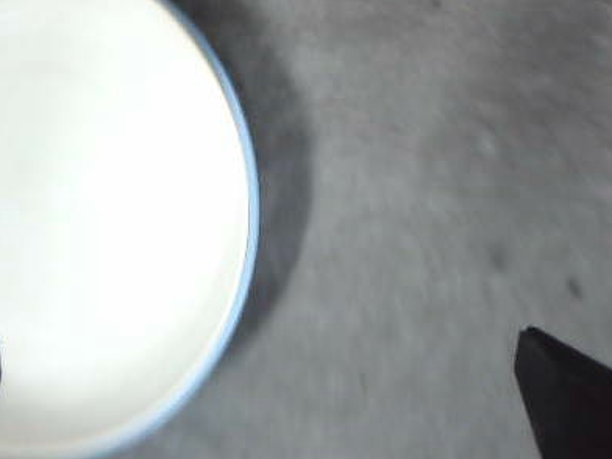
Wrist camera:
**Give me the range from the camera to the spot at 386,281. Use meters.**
0.253 meters

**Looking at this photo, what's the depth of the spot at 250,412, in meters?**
0.274 meters

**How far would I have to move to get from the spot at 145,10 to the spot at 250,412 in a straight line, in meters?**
0.155 meters

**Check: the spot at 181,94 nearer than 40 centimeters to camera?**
Yes

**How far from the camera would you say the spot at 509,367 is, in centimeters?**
24.4 centimeters

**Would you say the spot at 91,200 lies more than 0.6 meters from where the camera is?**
No

